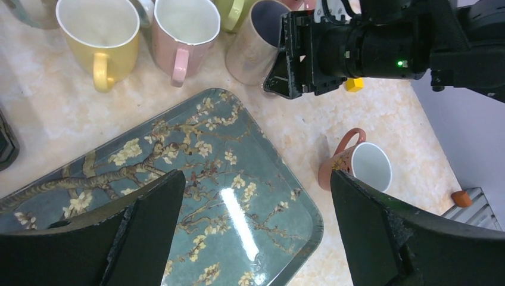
From the camera's view, which side of the gripper is the mug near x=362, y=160 not on, right or left?
Answer: Left
For the mug to be deleted by the crop, which half of the frame should be trimmed off, left or right?
Answer: Right
